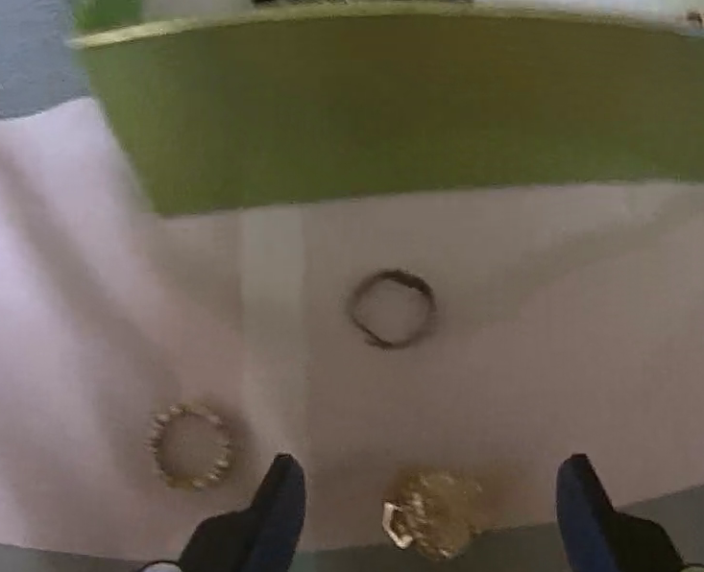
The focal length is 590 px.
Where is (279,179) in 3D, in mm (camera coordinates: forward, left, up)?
(150, 19, 27)

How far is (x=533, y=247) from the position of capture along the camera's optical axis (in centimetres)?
16.2

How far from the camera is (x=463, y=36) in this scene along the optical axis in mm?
105

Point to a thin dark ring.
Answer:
(390, 307)

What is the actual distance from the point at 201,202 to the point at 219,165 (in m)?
0.02

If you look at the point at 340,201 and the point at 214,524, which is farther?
the point at 340,201

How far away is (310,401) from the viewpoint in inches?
5.69

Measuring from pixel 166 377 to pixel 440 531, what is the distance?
0.254 ft

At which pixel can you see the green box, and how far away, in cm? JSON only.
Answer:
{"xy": [428, 129], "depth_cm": 13.5}

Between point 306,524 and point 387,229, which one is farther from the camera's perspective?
point 387,229

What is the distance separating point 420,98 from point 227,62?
0.04 m

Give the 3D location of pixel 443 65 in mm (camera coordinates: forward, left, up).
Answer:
(113, -17, 45)

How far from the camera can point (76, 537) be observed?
129 mm

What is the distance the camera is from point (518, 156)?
15.2cm

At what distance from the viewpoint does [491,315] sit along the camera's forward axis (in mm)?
154

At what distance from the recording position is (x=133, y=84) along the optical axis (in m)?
0.11

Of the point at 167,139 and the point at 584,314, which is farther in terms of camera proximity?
the point at 584,314

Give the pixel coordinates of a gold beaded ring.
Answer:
(192, 444)

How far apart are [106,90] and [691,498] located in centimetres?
17.7

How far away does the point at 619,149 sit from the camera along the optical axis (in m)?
0.15
